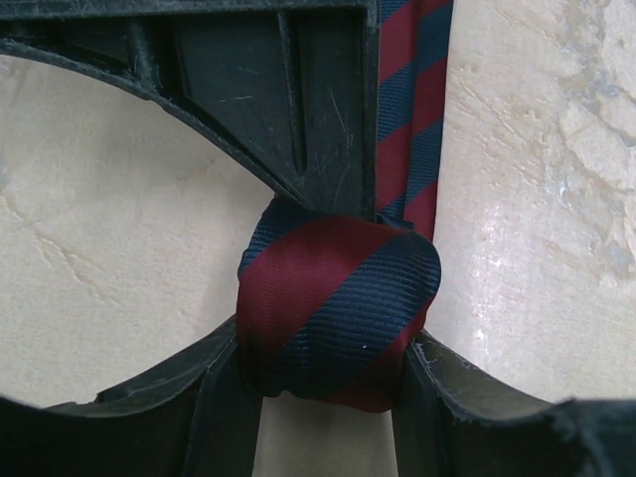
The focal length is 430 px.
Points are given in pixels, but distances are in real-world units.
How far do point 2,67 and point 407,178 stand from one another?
0.172 metres

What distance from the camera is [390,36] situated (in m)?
0.179

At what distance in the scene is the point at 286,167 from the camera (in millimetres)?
131

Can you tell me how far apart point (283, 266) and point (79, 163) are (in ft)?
0.356

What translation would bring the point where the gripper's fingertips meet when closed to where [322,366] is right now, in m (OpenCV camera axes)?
(-0.002, 0.008, -0.037)

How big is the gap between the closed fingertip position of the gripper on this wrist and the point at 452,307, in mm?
49

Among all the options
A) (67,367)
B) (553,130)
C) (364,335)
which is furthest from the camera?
(553,130)

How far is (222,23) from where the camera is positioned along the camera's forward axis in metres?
0.113

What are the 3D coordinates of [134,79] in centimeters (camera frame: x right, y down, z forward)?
(-4.8, -4.2, 11.6)

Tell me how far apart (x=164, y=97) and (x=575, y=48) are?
0.598 feet

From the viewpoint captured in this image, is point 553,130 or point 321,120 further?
point 553,130

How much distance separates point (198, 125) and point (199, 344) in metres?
0.060

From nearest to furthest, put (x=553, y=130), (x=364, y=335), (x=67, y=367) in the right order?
(x=364, y=335), (x=67, y=367), (x=553, y=130)

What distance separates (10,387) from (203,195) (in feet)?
0.303

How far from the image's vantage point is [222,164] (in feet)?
0.571

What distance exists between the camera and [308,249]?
11.7cm

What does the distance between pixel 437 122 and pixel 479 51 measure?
44 mm

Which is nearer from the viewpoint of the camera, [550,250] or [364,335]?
[364,335]

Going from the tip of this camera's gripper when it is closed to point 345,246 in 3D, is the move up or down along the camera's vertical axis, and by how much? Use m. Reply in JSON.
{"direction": "up", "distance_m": 0.023}

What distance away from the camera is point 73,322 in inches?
6.24

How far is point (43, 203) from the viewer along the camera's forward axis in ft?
0.558

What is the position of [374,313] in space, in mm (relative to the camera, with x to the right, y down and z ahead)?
(15, 19, 110)

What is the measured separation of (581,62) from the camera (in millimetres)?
187

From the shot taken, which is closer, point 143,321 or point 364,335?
point 364,335

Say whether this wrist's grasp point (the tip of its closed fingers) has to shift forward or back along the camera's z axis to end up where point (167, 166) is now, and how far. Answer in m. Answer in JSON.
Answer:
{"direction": "forward", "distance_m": 0.025}

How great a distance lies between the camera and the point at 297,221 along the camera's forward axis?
4.97 inches

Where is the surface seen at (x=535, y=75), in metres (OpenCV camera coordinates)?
(0.098, -0.073, 0.185)
